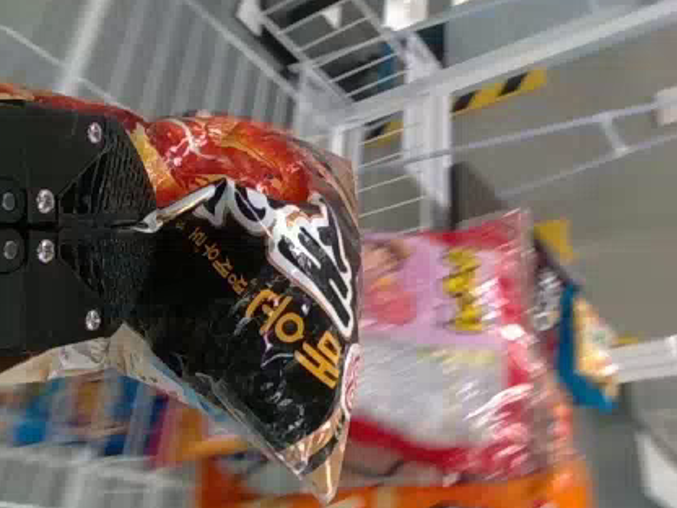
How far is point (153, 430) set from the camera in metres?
0.444

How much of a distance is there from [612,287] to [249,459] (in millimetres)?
1753

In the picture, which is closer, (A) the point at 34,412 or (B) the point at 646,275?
(A) the point at 34,412

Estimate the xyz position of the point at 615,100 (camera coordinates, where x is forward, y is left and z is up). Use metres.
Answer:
(1.837, -0.823, 0.457)

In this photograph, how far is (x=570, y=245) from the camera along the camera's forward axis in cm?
175.3

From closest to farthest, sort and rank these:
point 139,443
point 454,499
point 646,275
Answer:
point 454,499 < point 139,443 < point 646,275

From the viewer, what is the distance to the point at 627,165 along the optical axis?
169.9 centimetres

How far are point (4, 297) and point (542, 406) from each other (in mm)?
352

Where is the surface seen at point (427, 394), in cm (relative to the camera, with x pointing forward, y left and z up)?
(37.7, -5.2, -8.2)

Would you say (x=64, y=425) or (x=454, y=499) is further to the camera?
(x=64, y=425)

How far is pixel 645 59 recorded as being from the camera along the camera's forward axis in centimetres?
183.1

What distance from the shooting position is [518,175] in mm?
1885

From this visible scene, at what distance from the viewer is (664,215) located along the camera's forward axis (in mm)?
1628

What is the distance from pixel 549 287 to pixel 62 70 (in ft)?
4.343

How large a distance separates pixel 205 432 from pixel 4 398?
20.4 centimetres

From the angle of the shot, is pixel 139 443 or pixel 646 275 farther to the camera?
pixel 646 275

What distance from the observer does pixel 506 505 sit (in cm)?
34.0

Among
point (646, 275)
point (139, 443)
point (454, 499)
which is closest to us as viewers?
point (454, 499)

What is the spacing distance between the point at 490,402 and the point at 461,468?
42 millimetres

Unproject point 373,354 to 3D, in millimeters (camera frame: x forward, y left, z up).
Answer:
(378, -21, -58)

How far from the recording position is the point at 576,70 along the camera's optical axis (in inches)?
77.62

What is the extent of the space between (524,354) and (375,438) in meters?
0.109

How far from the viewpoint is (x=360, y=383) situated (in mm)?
376
